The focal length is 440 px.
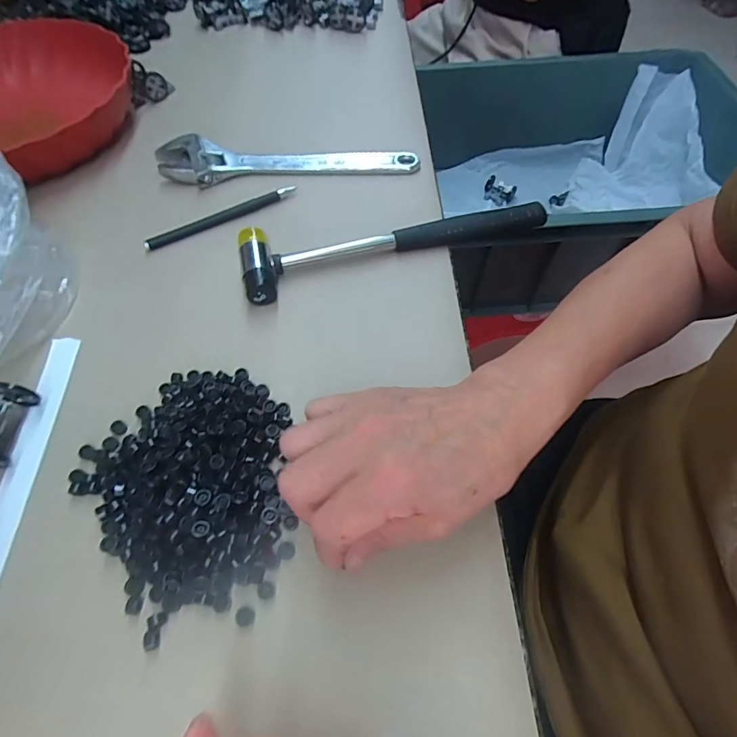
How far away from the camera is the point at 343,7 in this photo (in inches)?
21.30

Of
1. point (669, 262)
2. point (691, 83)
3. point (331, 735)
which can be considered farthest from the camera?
point (691, 83)

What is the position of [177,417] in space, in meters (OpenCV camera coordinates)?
(-0.118, 0.030, 0.271)

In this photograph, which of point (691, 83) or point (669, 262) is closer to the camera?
point (669, 262)

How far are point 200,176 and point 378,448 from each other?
12.94 inches

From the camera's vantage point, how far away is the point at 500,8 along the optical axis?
0.734 m

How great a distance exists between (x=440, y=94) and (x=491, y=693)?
2.531 feet

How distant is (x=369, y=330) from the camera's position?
0.333 meters

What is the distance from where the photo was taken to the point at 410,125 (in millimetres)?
508

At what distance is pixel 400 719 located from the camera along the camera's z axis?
8.15 inches

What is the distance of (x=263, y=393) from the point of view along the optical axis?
0.957 ft

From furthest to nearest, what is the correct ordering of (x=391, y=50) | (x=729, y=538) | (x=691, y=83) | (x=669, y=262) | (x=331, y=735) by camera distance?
1. (x=691, y=83)
2. (x=391, y=50)
3. (x=669, y=262)
4. (x=331, y=735)
5. (x=729, y=538)

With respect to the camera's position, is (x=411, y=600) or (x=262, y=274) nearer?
(x=411, y=600)

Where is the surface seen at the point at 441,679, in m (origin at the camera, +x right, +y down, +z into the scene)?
(0.035, 0.151, 0.214)

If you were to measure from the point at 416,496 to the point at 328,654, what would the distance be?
0.102 metres

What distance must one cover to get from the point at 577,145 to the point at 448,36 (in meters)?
0.381

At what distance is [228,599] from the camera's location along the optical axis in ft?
0.757

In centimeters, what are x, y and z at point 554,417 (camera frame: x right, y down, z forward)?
(9.6, 2.5, 22.7)

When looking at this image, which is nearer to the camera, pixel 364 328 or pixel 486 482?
pixel 486 482

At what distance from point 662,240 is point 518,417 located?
19.3 cm

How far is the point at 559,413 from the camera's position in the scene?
22.8 cm

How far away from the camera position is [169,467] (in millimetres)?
249

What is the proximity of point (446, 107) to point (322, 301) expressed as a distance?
0.571 meters
